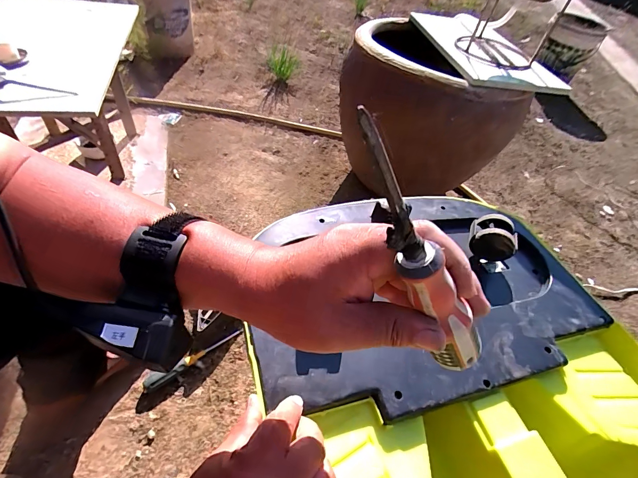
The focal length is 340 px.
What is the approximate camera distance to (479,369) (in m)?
0.348

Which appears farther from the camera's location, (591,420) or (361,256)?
(591,420)

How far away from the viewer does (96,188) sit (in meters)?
0.249

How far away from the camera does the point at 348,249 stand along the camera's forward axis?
0.187 metres

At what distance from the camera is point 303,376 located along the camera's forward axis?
0.323 meters

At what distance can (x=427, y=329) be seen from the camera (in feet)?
0.613

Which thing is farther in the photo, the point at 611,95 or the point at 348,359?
the point at 611,95

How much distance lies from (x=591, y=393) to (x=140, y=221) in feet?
1.555

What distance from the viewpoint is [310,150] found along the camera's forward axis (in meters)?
1.312

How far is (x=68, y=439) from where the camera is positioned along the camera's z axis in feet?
1.962

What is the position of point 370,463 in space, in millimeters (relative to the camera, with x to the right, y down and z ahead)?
(46, 197, 296)

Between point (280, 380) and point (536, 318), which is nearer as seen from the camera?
point (280, 380)

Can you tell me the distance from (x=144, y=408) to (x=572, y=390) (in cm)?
70.8

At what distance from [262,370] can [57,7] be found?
1.322 meters

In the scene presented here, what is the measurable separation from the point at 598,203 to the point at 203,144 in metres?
1.466

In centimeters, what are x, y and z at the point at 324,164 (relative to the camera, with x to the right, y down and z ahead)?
(1.9, -27.9, 126.2)

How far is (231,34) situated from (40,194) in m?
2.239

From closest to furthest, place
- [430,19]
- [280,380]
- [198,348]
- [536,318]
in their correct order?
[280,380] < [536,318] < [198,348] < [430,19]

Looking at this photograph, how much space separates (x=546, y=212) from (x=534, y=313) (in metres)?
0.953

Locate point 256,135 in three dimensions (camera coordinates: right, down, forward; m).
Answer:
(-0.252, -0.421, 1.367)

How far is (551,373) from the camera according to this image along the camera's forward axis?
370 mm

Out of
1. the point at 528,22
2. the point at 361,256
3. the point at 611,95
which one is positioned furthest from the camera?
the point at 528,22

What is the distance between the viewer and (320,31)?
2114mm
